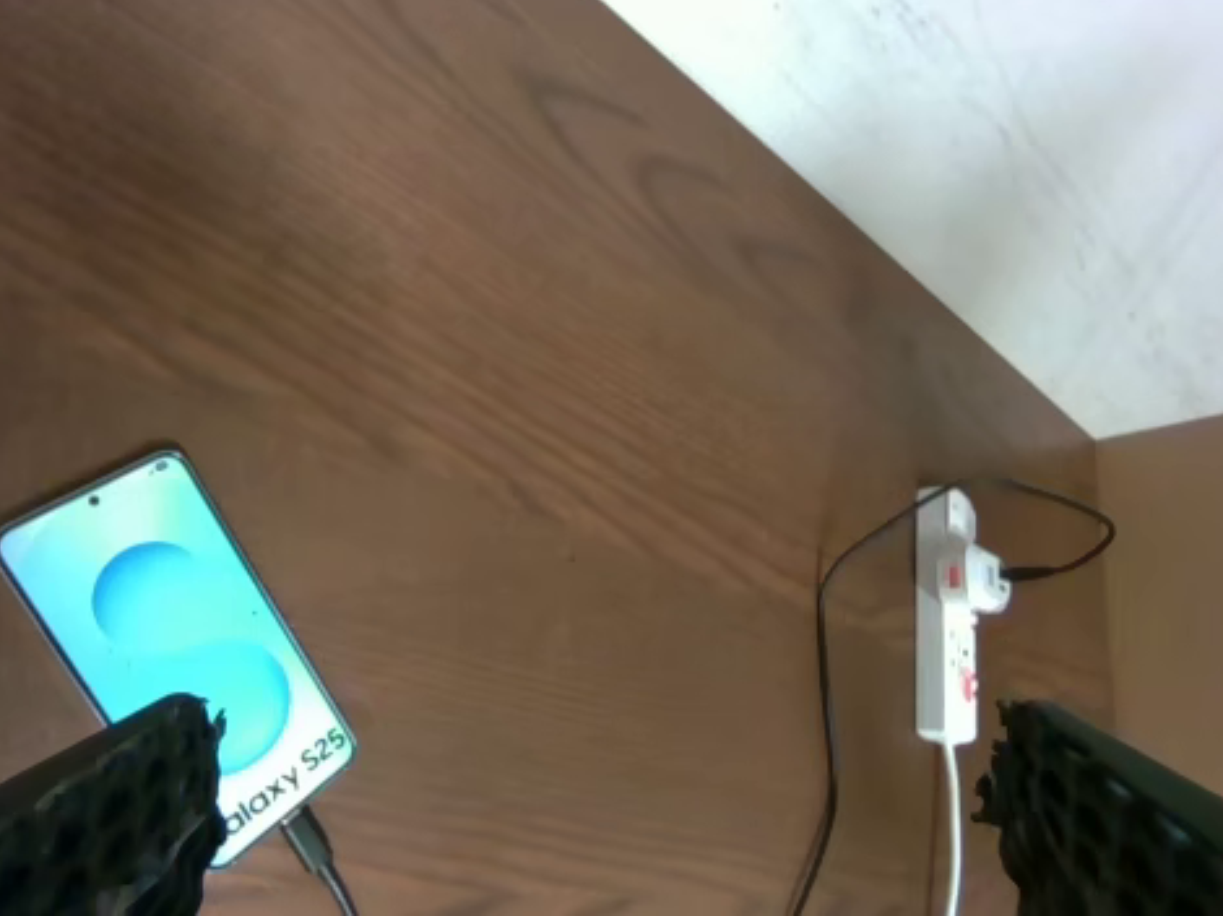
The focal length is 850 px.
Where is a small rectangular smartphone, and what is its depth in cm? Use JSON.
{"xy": [123, 565], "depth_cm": 30.3}
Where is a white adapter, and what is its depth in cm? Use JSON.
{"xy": [964, 589], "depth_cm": 64.6}
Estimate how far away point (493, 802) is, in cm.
39.6
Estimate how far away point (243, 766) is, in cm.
32.0
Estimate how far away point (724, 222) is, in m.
0.603
